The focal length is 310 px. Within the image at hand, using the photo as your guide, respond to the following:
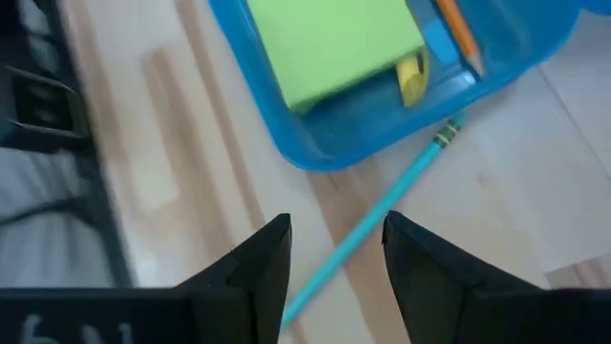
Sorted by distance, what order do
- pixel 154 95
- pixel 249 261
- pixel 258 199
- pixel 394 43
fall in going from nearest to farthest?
pixel 249 261, pixel 394 43, pixel 258 199, pixel 154 95

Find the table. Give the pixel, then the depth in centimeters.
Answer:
(591,191), 14.2 centimeters

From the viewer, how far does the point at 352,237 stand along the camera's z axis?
170mm

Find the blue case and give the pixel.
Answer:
(325, 157)

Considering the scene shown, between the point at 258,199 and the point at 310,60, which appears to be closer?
the point at 310,60

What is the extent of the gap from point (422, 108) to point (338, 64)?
51mm

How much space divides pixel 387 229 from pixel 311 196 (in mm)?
81

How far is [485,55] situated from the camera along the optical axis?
0.518 feet

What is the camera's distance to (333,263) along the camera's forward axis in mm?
172

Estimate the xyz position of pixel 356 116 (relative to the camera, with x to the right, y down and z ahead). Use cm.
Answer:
(2.7, -3.2, 17.5)

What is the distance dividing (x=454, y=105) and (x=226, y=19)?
0.484 ft

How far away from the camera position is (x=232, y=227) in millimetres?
193

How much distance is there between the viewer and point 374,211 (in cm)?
16.7

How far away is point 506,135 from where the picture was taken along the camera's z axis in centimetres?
15.3

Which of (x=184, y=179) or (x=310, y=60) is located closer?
(x=310, y=60)

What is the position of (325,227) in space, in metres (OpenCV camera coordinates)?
(0.009, 0.031, 0.177)

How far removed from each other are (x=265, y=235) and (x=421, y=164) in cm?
10.6

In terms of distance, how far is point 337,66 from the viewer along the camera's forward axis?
158 millimetres

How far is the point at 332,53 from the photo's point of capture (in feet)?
0.52
